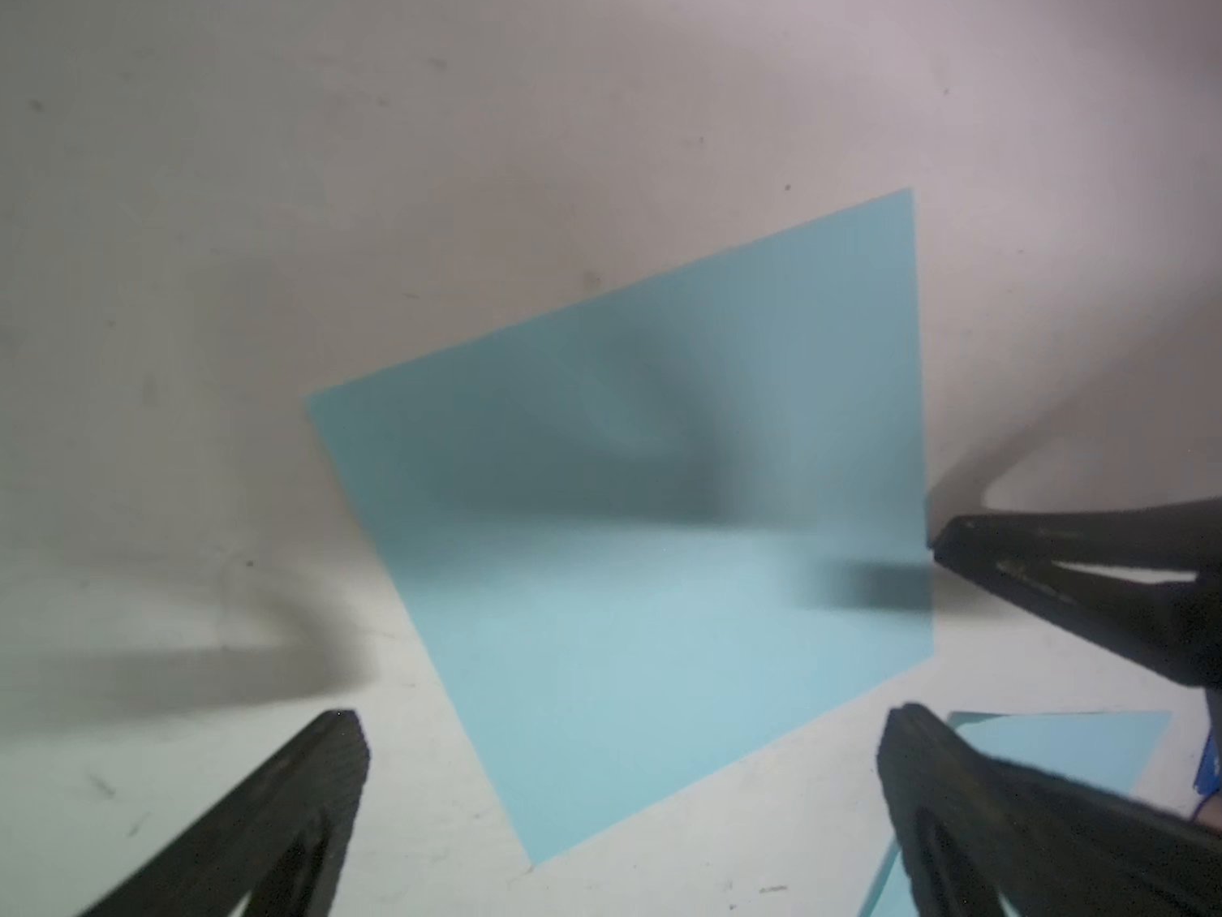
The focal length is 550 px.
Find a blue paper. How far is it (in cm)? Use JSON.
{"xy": [638, 482], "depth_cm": 11.1}
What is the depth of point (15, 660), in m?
0.088
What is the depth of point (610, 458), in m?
0.108
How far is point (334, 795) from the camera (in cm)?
9.1
